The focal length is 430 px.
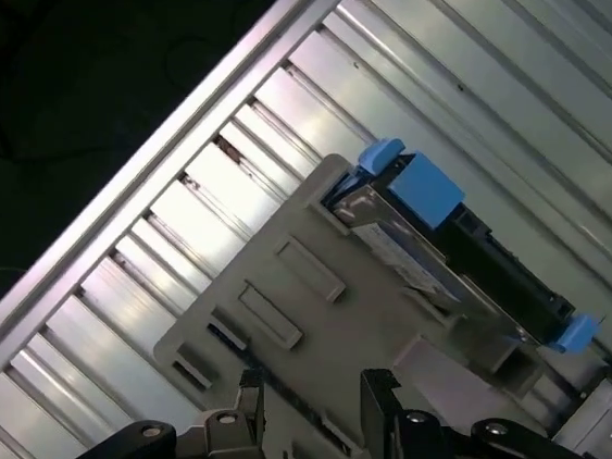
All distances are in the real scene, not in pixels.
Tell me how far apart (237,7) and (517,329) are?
1185 mm

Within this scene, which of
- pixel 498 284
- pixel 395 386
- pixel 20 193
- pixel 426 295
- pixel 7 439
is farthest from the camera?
pixel 20 193

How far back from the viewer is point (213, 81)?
1.082ft

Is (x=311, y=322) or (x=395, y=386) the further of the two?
(x=311, y=322)

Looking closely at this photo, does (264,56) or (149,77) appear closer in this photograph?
(264,56)

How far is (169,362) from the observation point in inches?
11.70

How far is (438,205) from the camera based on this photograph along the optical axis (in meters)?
0.178

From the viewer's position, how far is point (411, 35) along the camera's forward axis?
34.0cm

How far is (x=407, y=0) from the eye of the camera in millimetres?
340

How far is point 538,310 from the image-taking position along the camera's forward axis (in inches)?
7.25

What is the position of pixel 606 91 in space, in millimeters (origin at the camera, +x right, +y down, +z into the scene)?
(239, -110, 349)

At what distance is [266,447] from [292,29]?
32.1 centimetres

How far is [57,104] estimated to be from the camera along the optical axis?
3.647 ft

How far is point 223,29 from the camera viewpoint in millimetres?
1140

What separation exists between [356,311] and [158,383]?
0.161 metres

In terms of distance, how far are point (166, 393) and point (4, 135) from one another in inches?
43.62

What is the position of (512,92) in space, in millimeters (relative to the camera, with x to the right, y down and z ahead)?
(163, -108, 344)

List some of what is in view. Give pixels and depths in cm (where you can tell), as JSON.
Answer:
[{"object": "disk", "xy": [402, 244]}, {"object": "tray", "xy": [300, 315], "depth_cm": 32.3}]
